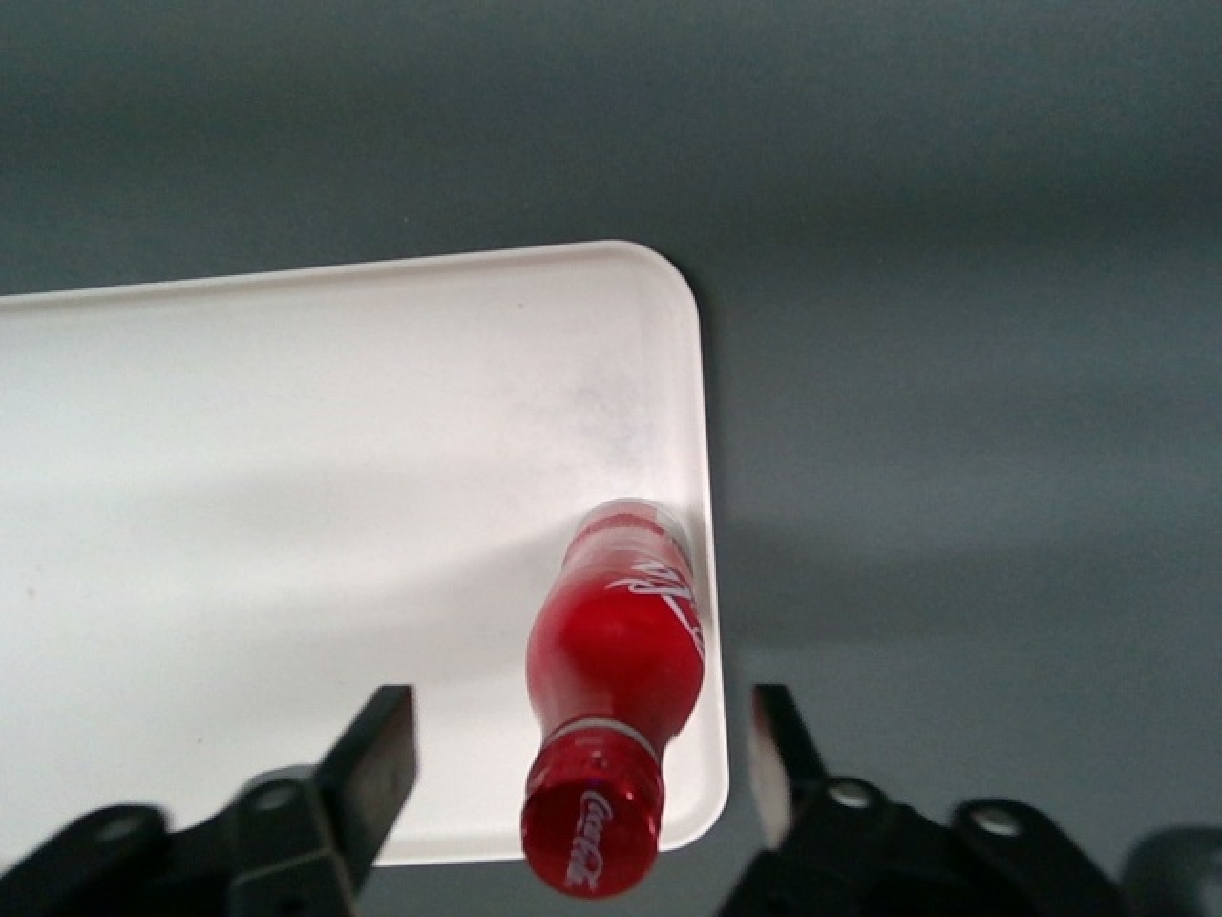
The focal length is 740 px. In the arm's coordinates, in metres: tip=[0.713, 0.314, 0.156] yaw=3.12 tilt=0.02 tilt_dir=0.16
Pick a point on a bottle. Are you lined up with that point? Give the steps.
Bottle: at (617, 644)
Where the gripper would land: (574, 711)
Gap right in the picture: about 0.008 m
Gap up in the picture: about 0.002 m
Picture right, in the arm's axes = (cos(yaw), sin(yaw)) = (cos(3.12), sin(3.12)) = (-1.000, 0.022)
Picture up, in the arm's axes = (-sin(yaw), cos(yaw)) = (-0.022, -1.000)
Move = gap right * picture right + gap up * picture up = 0.008 * (-1.000, 0.022) + 0.002 * (-0.022, -1.000) = (-0.008, -0.002) m
Goal = tip + move = (0.713, 0.314) + (-0.008, -0.002) = (0.705, 0.312) m
Distance to move = sqrt((-0.008)^2 + (-0.002)^2) = 0.008 m
Lined up (within 0.02 m)? 0.008 < 0.02, so yes
